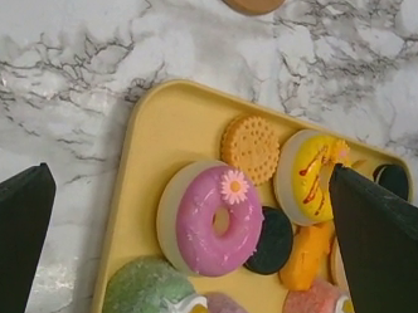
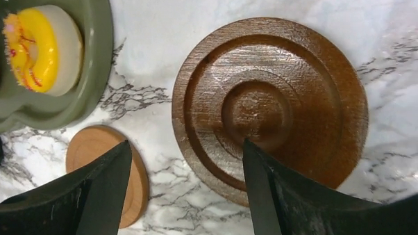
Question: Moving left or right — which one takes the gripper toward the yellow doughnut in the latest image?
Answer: left

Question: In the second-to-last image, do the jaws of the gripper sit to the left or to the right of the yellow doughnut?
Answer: left

